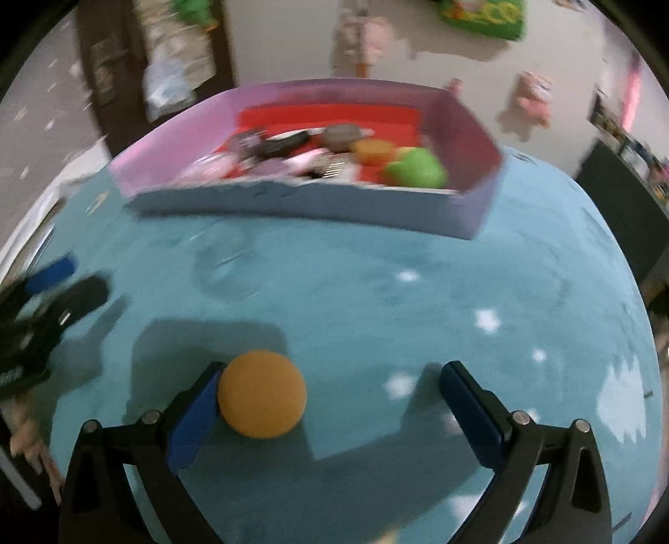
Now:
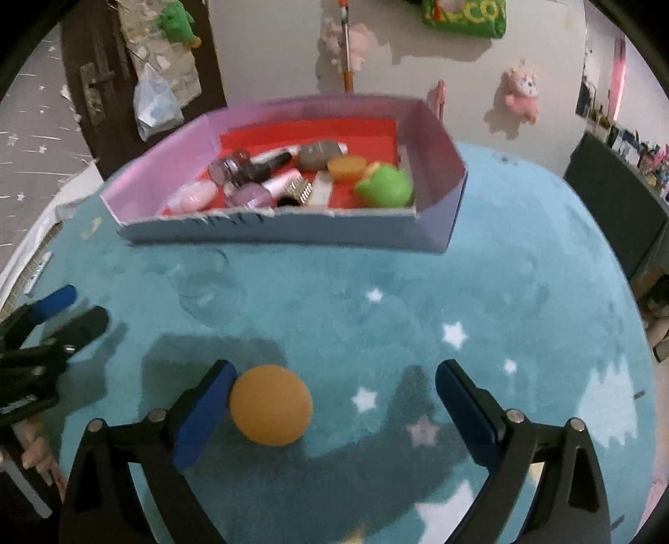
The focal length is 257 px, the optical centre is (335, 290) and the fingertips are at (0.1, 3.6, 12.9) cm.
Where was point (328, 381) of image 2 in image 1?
[352, 367]
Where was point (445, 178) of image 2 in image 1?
[480, 164]
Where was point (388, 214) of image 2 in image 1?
[424, 192]
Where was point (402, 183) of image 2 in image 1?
[433, 166]
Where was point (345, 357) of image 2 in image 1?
[372, 340]
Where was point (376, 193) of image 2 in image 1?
[407, 174]
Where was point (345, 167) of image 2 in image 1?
[371, 148]
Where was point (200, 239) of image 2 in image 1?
[218, 211]
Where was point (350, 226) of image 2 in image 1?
[381, 203]
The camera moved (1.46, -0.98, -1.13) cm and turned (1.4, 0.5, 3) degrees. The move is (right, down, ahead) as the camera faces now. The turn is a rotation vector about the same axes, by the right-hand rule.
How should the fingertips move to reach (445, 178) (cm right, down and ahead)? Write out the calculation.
Match in image 1: (480, 164)
Lens distortion: too large to triangulate
Estimated depth ≈ 16.2 cm
Right of the camera ≈ 8.1 cm
Down from the camera ≈ -8.1 cm
Offset = (right, down, depth) - fingertips = (8.1, -8.1, 16.2) - (0.1, 3.6, 12.9) = (8.0, -11.7, 3.3) cm
Between the fingers? no
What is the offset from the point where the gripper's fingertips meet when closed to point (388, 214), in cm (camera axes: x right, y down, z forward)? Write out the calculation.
Match in image 1: (424, 192)
Lens distortion: too large to triangulate
Estimated depth ≈ 14.4 cm
Right of the camera ≈ 3.1 cm
Down from the camera ≈ -4.4 cm
Offset = (right, down, depth) - fingertips = (3.1, -4.4, 14.4) - (0.1, 3.6, 12.9) = (3.0, -8.0, 1.5) cm
Between the fingers? no
